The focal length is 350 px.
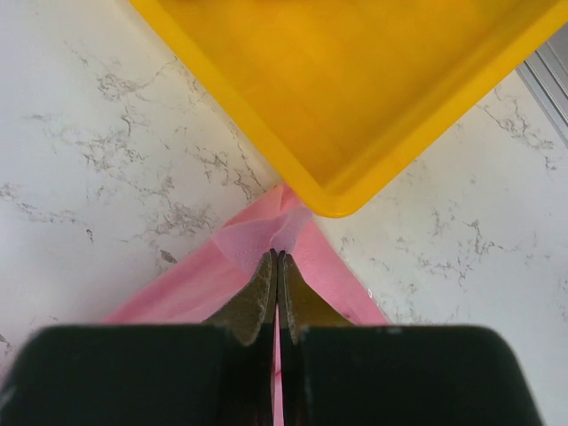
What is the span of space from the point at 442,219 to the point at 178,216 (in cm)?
18.5

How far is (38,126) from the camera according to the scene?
0.768 ft

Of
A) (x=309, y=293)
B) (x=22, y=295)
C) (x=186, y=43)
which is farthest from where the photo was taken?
(x=22, y=295)

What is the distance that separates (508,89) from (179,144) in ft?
0.775

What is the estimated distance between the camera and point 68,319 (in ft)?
0.772

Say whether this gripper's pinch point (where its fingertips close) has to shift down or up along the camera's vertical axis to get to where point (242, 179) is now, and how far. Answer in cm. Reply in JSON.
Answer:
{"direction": "up", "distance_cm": 4.4}

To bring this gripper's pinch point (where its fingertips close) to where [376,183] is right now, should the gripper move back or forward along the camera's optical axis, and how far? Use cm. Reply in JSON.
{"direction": "forward", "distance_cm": 3.1}

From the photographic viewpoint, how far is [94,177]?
0.236m

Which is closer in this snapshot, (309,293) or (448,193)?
(309,293)

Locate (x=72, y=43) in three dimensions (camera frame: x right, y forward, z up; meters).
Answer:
(-0.144, 0.235, 0.116)

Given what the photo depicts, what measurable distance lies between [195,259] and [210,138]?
0.084 metres

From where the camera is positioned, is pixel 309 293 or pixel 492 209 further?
pixel 492 209

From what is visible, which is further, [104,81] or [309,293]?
[104,81]

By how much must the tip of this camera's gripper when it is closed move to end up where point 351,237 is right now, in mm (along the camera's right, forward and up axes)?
(50, 93, 4)

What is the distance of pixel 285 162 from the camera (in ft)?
0.584

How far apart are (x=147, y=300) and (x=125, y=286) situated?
0.018m

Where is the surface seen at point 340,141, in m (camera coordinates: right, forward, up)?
(0.040, 0.239, 0.050)

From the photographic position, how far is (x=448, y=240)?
0.245m

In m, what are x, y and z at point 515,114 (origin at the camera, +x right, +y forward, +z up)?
(0.167, 0.246, 0.071)

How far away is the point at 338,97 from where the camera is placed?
239 millimetres

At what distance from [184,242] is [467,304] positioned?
205mm

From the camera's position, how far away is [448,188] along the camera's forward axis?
245mm

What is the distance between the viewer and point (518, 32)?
0.190 metres

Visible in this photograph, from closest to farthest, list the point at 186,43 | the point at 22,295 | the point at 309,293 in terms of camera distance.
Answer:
the point at 309,293 → the point at 186,43 → the point at 22,295

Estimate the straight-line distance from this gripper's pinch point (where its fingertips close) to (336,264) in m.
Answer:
0.100

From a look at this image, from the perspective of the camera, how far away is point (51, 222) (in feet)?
0.770

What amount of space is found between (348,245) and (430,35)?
15.8cm
